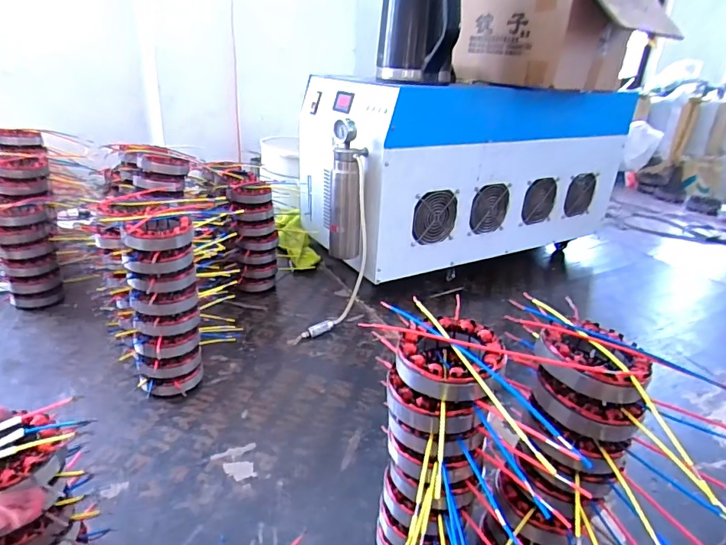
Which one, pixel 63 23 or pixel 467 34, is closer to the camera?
pixel 467 34

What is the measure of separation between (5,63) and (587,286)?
2.02 m

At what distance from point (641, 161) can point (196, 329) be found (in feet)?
6.95

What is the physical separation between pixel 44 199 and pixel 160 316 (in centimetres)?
43.2

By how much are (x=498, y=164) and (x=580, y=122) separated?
8.43 inches

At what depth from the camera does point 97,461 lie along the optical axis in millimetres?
566

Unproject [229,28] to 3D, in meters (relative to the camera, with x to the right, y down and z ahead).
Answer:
(-0.401, -0.731, 1.419)

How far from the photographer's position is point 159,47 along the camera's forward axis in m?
1.38

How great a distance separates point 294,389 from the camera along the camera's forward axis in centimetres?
70.5

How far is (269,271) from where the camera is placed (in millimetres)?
963

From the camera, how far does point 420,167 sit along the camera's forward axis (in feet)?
2.97

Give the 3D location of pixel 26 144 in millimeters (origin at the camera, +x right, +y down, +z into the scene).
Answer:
(-671, -256, 944)

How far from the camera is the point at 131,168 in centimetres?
84.2

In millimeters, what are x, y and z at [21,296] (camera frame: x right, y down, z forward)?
(-610, 43, 844)

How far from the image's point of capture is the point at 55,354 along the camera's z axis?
2.441 ft

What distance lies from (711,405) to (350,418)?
55.4cm

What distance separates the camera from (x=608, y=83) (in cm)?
100.4

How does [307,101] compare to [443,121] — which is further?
[307,101]

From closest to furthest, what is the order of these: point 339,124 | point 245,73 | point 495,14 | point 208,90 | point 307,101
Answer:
point 339,124
point 495,14
point 307,101
point 208,90
point 245,73

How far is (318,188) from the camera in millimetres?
1101

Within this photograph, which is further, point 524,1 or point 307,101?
point 307,101

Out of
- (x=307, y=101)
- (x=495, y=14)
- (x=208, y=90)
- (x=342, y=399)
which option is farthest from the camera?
(x=208, y=90)

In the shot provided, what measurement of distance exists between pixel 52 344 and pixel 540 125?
1.01m
